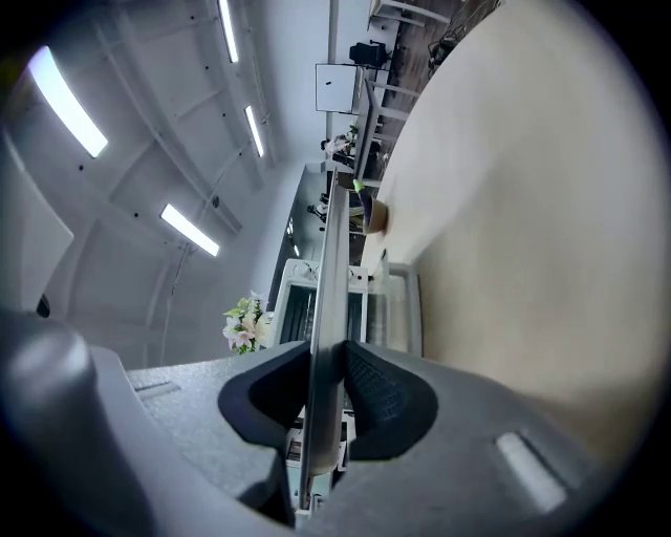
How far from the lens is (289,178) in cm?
438.1

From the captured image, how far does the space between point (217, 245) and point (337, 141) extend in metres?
3.47

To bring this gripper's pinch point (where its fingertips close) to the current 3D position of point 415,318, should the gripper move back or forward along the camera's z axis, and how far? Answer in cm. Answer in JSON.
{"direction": "forward", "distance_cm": 9.6}

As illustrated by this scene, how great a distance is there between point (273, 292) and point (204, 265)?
63.58 inches

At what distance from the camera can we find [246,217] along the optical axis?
12.349 ft

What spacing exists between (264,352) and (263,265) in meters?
3.65

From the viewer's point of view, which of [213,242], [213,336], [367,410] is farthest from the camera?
[213,336]

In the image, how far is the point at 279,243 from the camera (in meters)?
3.63

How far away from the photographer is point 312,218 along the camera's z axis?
197.98 inches

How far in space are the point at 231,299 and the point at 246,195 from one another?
272.4 centimetres

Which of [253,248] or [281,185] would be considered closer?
[253,248]

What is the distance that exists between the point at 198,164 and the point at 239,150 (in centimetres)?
109.2

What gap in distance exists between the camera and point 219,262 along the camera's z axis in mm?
3225

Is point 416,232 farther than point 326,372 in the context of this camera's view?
Yes

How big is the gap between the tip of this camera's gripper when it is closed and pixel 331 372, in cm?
2.4

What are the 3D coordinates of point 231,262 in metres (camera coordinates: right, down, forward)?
(-2.341, -0.038, 3.290)

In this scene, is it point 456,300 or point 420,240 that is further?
point 420,240

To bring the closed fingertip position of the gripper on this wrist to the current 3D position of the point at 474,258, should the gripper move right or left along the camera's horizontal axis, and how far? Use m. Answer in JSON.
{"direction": "right", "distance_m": 0.144}

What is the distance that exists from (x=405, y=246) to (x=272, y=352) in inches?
11.26

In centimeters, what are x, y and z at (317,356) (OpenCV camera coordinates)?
(-1.0, 5.7, 9.0)

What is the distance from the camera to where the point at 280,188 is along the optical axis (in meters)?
4.23

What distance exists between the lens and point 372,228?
0.42 metres

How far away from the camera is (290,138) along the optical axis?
3.81 meters

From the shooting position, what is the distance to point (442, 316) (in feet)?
0.52

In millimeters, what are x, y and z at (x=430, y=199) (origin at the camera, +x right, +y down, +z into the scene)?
(147, -97, 207)

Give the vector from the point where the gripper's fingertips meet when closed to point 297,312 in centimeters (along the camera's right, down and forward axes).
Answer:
(-9.9, 8.9, 34.8)

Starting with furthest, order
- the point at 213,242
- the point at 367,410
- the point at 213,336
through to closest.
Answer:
the point at 213,336, the point at 213,242, the point at 367,410
